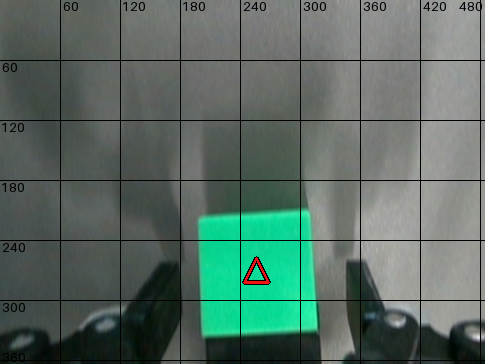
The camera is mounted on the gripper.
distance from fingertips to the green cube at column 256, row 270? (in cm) 4.1 centimetres in a straight line.
